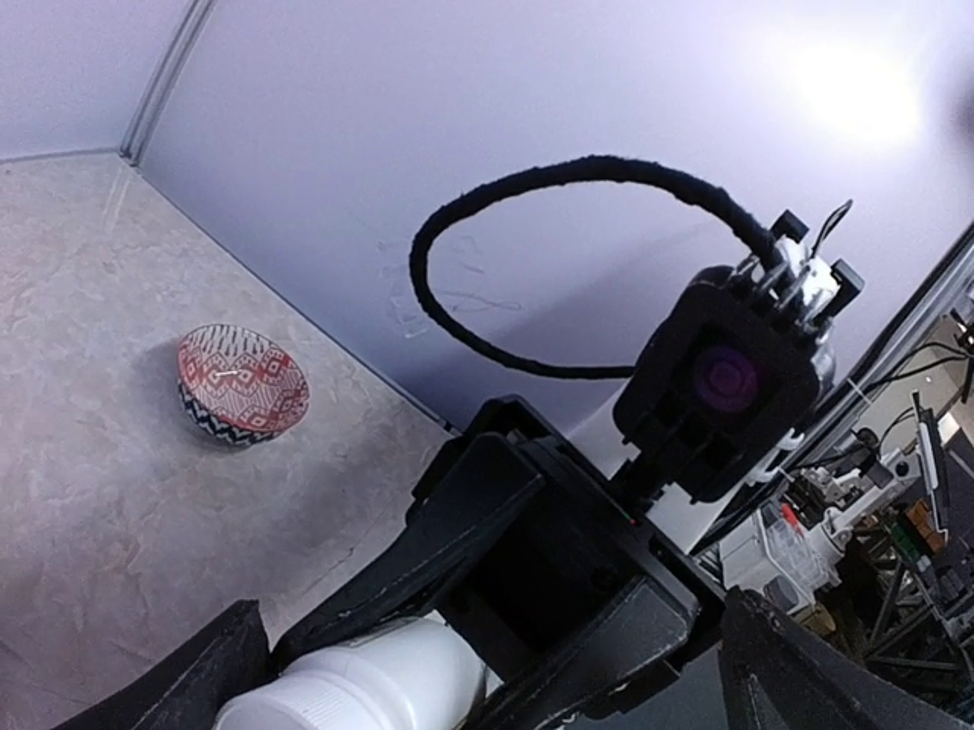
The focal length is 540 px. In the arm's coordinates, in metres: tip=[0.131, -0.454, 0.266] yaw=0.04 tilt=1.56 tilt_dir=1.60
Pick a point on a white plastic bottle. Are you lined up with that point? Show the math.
White plastic bottle: pixel (411, 676)
Spot straight below the gripper: (456, 660)
Error right in the picture: about -0.012 m
Error up in the picture: about -0.011 m
Picture right, in the arm's axes = (cos(yaw), sin(yaw)) = (cos(0.04), sin(0.04)) = (0.999, 0.040)
Picture up, in the arm's axes = (-sin(yaw), cos(yaw)) = (-0.040, 0.999)
Move = error right * picture right + error up * picture up = -0.012 * (0.999, 0.040) + (-0.011) * (-0.040, 0.999) = (-0.012, -0.011) m
Goal = tip + move = (0.131, -0.454) + (-0.012, -0.011) = (0.119, -0.465) m
Length of the move = sqrt((-0.012)^2 + (-0.011)^2) = 0.016 m
Lined up (within 0.02 m)? 0.016 < 0.02, so yes
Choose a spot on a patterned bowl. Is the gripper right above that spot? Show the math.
Patterned bowl: pixel (245, 394)
Spot straight below the gripper: (456, 660)
Error right in the picture: about -0.097 m
Error up in the picture: about 0.323 m
Picture right, in the arm's axes = (cos(yaw), sin(yaw)) = (cos(0.04), sin(0.04)) = (0.999, 0.040)
Picture up, in the arm's axes = (-sin(yaw), cos(yaw)) = (-0.040, 0.999)
Move = error right * picture right + error up * picture up = -0.097 * (0.999, 0.040) + 0.323 * (-0.040, 0.999) = (-0.110, 0.319) m
Goal = tip + move = (0.131, -0.454) + (-0.110, 0.319) = (0.021, -0.135) m
Length of the move = sqrt((-0.110)^2 + 0.319^2) = 0.337 m
Lined up (within 0.02 m)? 0.337 >= 0.02, so no
